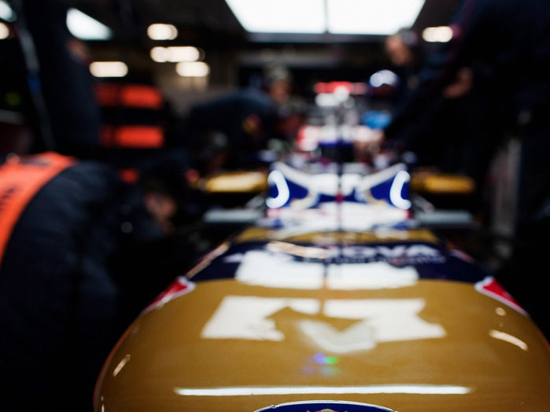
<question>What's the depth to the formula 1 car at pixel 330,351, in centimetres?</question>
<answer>46.8 cm</answer>
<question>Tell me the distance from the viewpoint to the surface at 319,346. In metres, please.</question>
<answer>0.473 m</answer>
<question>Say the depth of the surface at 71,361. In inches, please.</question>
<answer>24.5 in</answer>
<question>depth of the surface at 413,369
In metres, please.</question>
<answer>0.455 m</answer>
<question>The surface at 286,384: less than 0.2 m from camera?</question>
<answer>no</answer>
